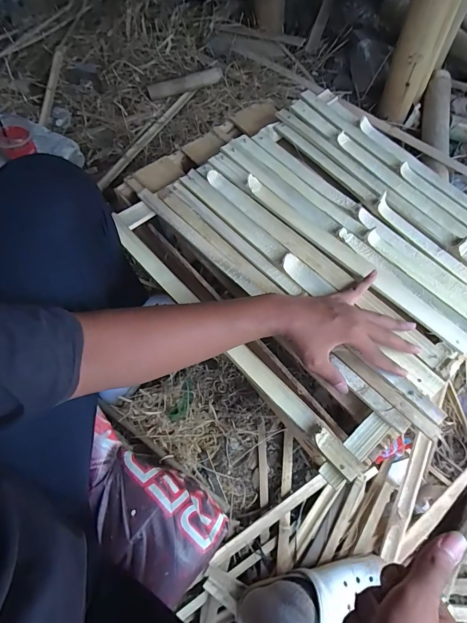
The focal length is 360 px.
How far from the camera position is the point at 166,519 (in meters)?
0.53

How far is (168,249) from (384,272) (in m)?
0.34

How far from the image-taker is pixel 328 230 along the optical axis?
1.769ft

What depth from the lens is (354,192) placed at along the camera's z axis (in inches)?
22.47

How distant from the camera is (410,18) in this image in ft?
2.50

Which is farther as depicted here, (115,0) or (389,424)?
(115,0)

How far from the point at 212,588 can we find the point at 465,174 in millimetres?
1133

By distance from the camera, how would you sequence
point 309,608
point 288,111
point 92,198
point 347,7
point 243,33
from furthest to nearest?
point 347,7 → point 243,33 → point 288,111 → point 309,608 → point 92,198

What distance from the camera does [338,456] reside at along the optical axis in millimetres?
412

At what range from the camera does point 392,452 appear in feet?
2.41

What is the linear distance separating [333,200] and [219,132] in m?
0.28

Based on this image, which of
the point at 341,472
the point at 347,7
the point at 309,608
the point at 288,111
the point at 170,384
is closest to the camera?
the point at 341,472

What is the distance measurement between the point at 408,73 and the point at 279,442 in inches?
38.44

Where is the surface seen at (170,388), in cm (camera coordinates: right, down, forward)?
(-12.7, 15.9, 77.6)

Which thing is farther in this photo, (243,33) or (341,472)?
(243,33)

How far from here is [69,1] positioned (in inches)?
48.19

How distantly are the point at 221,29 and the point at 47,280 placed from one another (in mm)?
1067

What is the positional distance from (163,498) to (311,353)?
318mm

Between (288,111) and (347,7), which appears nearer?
(288,111)

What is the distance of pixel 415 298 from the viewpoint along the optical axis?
487mm

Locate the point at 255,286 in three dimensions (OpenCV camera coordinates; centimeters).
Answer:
(3.5, -3.8, 51.9)

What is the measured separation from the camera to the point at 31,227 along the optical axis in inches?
17.56

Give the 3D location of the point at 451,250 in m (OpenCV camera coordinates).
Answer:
(0.338, -0.095, 0.518)
